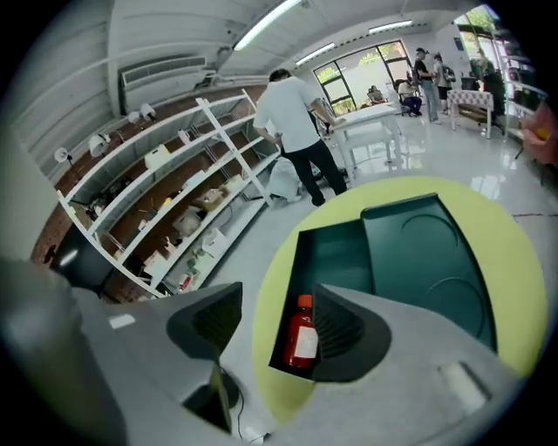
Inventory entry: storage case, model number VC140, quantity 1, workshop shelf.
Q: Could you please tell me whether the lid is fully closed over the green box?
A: No, the box is open, so you can see inside it.
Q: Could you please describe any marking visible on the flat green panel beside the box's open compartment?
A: The panel has curved, arc-shaped lines on it.
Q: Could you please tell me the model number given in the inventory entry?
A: The model number given is VC140.
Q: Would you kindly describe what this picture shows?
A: A gripper reaches toward a red bottle in an open dark green box on a round yellow-green surface, in a bright room with white shelves and several people in the background.
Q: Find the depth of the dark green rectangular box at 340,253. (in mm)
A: 236mm
